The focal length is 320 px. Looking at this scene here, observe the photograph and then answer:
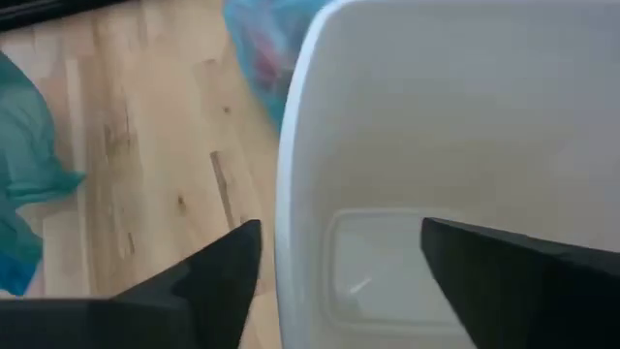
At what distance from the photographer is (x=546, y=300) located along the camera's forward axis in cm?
6.8

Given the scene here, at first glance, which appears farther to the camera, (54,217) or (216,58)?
(216,58)

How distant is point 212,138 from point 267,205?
126mm

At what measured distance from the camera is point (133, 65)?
0.481 metres

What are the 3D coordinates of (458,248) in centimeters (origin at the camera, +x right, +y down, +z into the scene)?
(4.6, 2.2, 9.6)

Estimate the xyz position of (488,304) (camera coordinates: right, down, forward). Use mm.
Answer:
(48, 35, 84)

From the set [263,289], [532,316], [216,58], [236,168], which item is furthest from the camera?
[216,58]

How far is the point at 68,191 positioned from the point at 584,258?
1.652 ft

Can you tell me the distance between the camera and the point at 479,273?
3.46 inches

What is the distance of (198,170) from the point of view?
0.416 m

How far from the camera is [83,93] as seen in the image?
463 millimetres

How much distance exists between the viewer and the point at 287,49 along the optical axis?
0.382m

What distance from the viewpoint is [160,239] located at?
382 millimetres

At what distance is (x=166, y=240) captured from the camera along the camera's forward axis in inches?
15.00

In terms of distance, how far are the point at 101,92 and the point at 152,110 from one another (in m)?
0.089

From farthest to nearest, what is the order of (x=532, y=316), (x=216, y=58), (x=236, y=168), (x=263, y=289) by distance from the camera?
(x=216, y=58) > (x=236, y=168) > (x=263, y=289) > (x=532, y=316)

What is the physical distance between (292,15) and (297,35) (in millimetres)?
25

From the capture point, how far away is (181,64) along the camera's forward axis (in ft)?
1.577

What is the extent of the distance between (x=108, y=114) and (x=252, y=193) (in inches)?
9.77

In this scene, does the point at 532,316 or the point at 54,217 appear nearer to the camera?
the point at 532,316

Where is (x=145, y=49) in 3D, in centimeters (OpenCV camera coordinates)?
(-26.2, -20.1, 49.2)

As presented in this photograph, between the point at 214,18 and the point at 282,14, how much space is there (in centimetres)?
19.5

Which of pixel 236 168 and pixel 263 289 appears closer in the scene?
pixel 263 289
